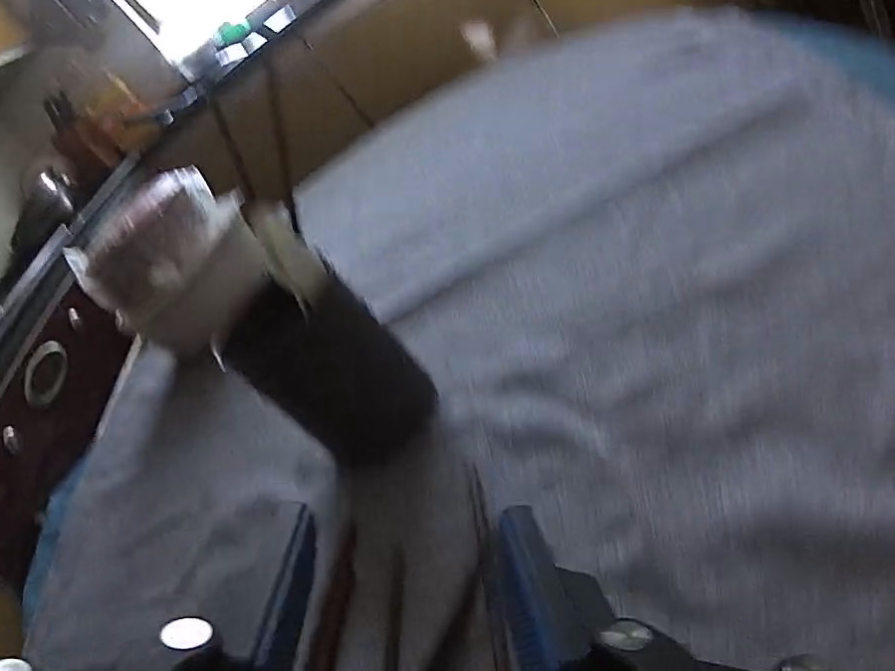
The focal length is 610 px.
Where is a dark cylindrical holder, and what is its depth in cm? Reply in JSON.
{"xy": [325, 362], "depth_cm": 29.3}
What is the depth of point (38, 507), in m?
0.622
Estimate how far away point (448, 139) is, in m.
0.590
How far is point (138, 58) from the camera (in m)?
1.547
